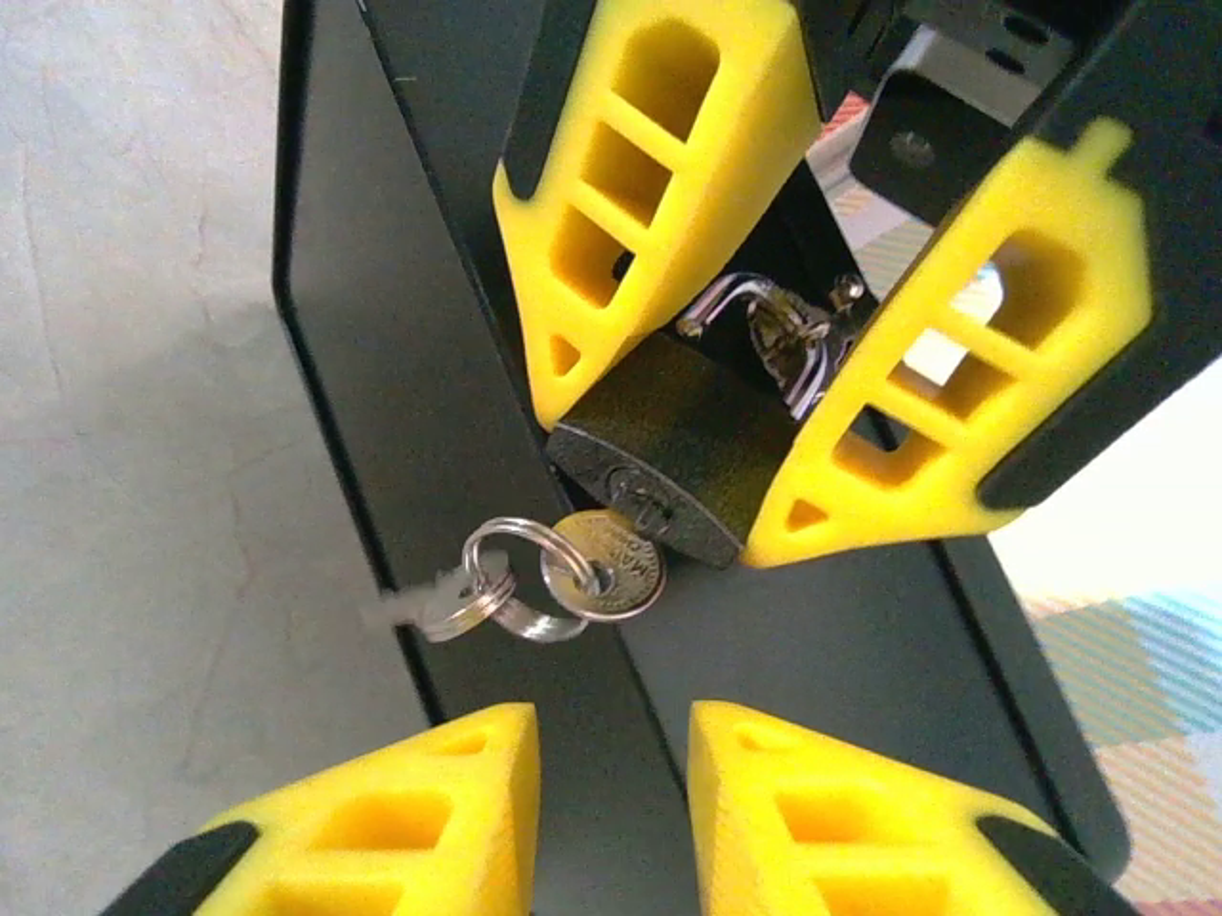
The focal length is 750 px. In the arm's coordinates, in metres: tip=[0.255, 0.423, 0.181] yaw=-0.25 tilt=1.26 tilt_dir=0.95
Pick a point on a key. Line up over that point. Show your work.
Key: at (631, 563)
Where the gripper would land: (107, 876)
Offset right in the picture ≈ 0.003 m
Offset up in the picture ≈ 0.025 m
Picture right, in the arm's axes = (cos(yaw), sin(yaw)) = (cos(-0.25), sin(-0.25)) = (0.969, -0.247)
Picture up, in the arm's axes = (-sin(yaw), cos(yaw)) = (0.247, 0.969)
Move = offset right × picture right + offset up × picture up = 0.003 × (0.969, -0.247) + 0.025 × (0.247, 0.969) = (0.009, 0.023) m
New position = tip + move = (0.255, 0.423) + (0.009, 0.023) = (0.264, 0.446) m
Length of the move = √(0.009² + 0.023²) = 0.025 m
Lined up already (within 0.02 m)? 0.025 ≥ 0.02, so no
